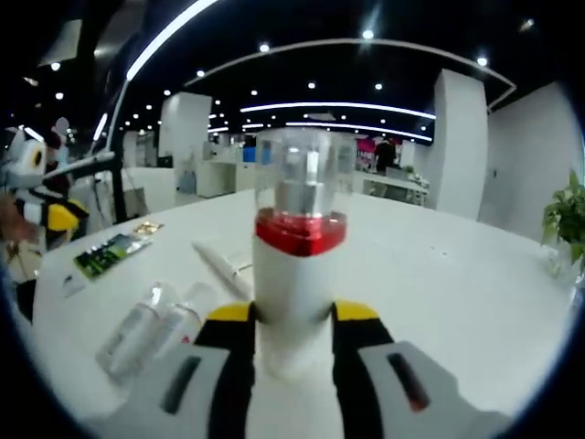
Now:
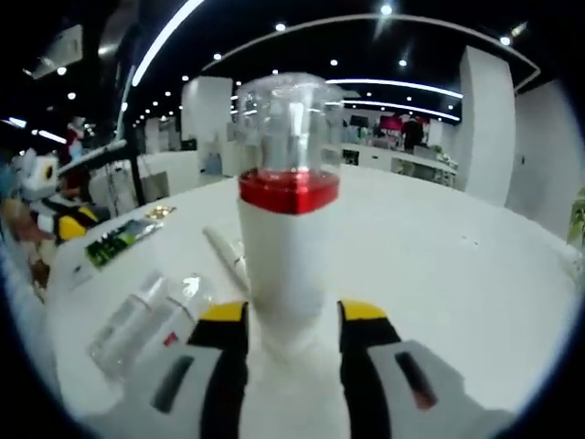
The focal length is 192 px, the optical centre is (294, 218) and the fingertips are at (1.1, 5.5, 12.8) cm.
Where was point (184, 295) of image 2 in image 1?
[193, 302]
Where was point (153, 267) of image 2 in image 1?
[150, 279]
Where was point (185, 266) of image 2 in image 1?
[180, 279]
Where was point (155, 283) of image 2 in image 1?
[157, 292]
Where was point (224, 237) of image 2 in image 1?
[217, 252]
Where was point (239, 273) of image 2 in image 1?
[239, 285]
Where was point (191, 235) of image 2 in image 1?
[181, 250]
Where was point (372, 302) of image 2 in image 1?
[364, 302]
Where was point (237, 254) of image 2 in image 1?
[233, 268]
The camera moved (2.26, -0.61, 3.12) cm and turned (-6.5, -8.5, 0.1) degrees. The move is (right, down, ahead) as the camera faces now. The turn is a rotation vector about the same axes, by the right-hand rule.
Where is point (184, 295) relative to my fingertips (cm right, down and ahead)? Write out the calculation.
Match in image 1: (193, 302)
Lens distortion: noticeable, but triangulation still works here
With the camera's turn undone = (193, 302) rotated by (6.5, 8.5, -0.1) degrees = (230, 273)
Shift in x = 230 - 184 = 46 px
Pixels from centre = 230 - 294 = -64 px
Depth = (focal length * move right - pixels from centre * move ahead) / shift = (192 * 2.26 - (-64) * 3.12) / 46 = (433.92 - (-199.68)) / 46 = 633.6 / 46 = 13.8 cm
Right of the camera: about -9.6 cm
Down from the camera: about 6.8 cm
Offset = (right, down, depth) - fingertips = (-9.6, 6.8, 13.8) - (1.1, 5.5, 12.8) = (-10.7, 1.3, 1.0) cm
Would the fingertips close on that exact spot? no
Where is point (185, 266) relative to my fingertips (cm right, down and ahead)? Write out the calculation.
Match in image 1: (180, 279)
Lens distortion: noticeable, but triangulation still works here
With the camera's turn undone = (180, 279) rotated by (6.5, 8.5, -0.1) degrees = (218, 253)
Shift in x = 218 - 185 = 33 px
Pixels from centre = 218 - 294 = -76 px
Depth = (focal length * move right - pixels from centre * move ahead) / shift = (192 * 2.26 - (-76) * 3.12) / 33 = (433.92 - (-237.12)) / 33 = 671.04 / 33 = 20.3 cm
Right of the camera: about -13.4 cm
Down from the camera: about 6.0 cm
Offset = (right, down, depth) - fingertips = (-13.4, 6.0, 20.3) - (1.1, 5.5, 12.8) = (-14.5, 0.5, 7.5) cm
Would the fingertips close on that exact spot? no
